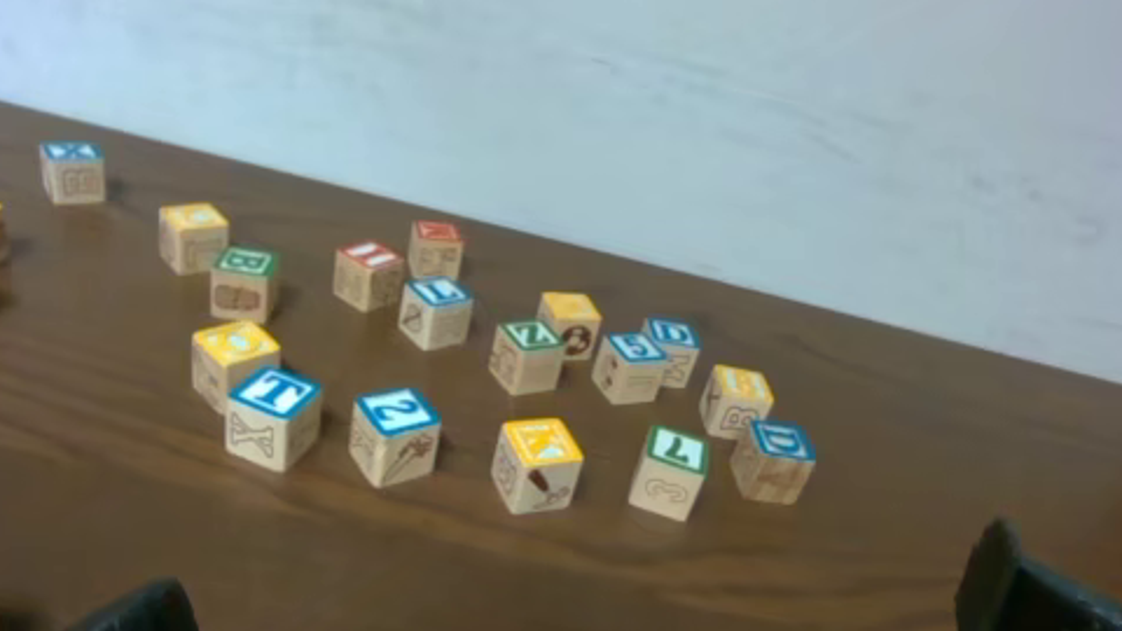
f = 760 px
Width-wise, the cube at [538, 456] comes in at 4.2 centimetres.
